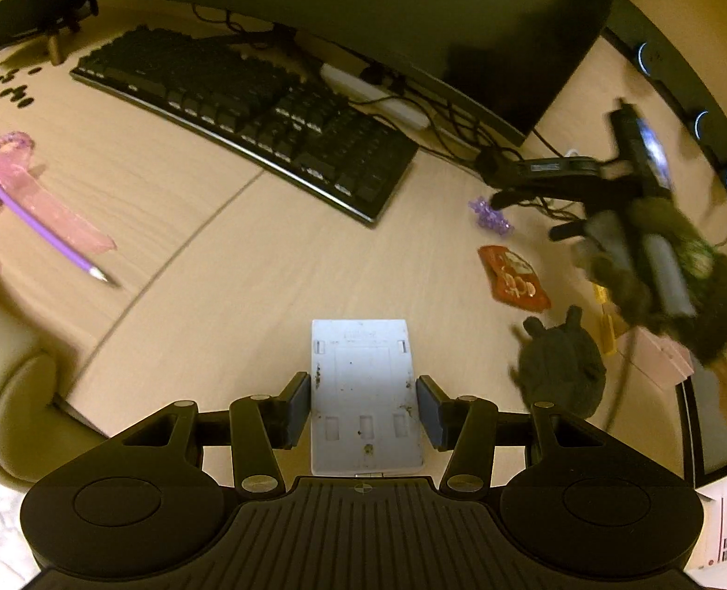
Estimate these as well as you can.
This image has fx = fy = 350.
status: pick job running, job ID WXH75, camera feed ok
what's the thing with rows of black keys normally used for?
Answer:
It's used for typing into a computer.
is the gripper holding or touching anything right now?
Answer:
Yes, it has a flat white rectangular plastic piece between its fingers.
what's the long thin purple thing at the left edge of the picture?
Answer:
A purple pen or pencil
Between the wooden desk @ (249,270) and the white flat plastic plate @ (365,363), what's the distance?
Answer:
11.9 centimeters
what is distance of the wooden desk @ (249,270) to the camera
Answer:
22.8 centimeters
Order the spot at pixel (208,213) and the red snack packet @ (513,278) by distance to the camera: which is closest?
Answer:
the spot at pixel (208,213)
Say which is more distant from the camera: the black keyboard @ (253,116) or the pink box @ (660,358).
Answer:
the pink box
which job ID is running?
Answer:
Job WXH75
